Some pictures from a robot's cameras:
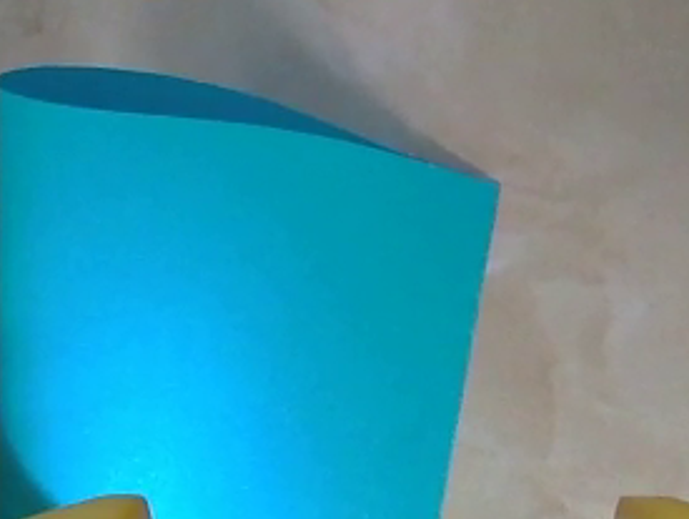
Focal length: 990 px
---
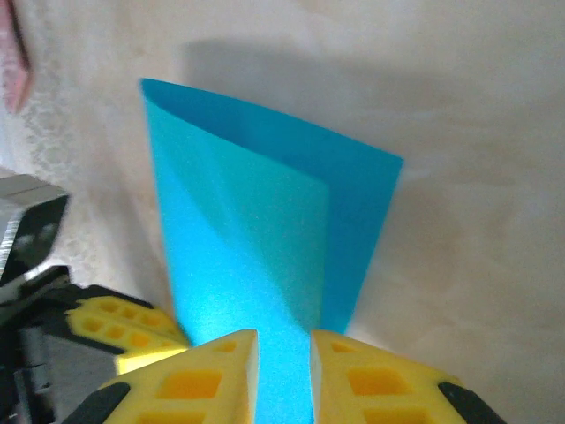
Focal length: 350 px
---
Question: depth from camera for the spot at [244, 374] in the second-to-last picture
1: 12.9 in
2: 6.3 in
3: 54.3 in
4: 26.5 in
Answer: 2: 6.3 in

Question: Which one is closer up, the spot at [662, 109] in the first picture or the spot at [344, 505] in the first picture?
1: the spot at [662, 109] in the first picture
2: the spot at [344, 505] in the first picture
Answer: 1: the spot at [662, 109] in the first picture

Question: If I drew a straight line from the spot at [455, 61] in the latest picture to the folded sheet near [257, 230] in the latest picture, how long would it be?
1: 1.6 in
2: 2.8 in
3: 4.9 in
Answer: 2: 2.8 in

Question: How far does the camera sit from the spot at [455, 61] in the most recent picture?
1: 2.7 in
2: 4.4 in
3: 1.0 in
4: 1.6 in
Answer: 1: 2.7 in

